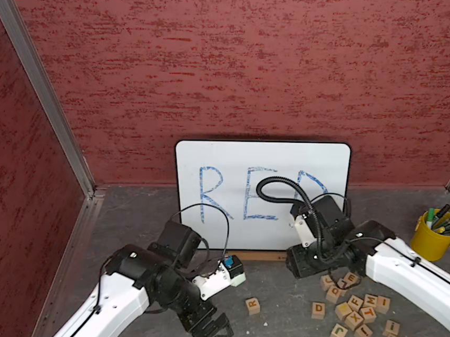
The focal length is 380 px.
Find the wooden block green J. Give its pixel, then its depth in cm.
(339, 331), 90.1 cm
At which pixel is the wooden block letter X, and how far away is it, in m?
(353, 320), 0.915 m
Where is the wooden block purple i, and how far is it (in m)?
(363, 332), 0.901 m
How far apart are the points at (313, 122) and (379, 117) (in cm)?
18.2
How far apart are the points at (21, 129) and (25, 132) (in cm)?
1.6
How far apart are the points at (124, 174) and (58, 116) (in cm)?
26.4
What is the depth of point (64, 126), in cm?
106.4
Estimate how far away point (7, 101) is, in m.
0.867
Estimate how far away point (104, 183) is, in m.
1.264
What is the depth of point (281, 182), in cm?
63.7
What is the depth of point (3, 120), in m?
0.851
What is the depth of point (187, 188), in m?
0.938
